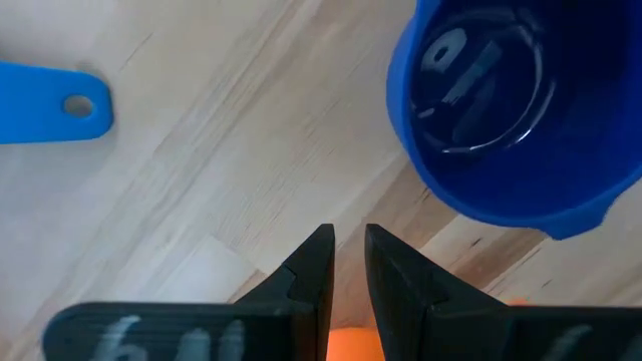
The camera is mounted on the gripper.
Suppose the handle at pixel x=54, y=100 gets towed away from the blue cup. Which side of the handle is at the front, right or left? Left
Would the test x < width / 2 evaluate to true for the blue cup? No
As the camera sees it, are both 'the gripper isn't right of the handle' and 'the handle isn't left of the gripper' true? No
